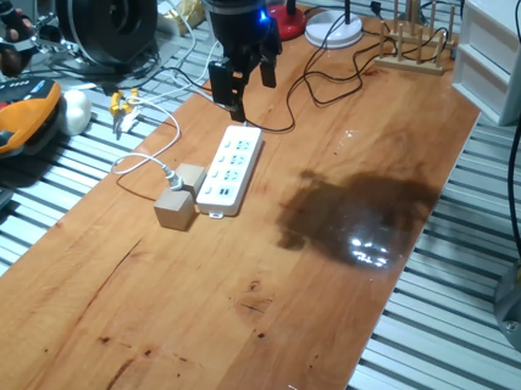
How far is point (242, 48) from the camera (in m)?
0.747
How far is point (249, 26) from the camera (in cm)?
71.2
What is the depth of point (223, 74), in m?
0.728
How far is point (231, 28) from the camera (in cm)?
71.2
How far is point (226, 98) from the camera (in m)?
0.751
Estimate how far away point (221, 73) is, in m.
0.729
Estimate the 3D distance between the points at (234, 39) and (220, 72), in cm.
4.6
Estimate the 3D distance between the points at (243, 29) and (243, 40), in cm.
1.5
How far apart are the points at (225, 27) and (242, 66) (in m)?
0.061
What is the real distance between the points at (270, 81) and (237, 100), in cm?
10.3
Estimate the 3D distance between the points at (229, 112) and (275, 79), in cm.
10.2
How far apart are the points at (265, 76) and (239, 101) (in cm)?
9.4
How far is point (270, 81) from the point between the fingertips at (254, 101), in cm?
4.4
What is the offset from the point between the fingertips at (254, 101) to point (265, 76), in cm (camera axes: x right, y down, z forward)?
1.5, -4.2, 1.4
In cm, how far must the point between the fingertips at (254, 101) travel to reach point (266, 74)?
4.7
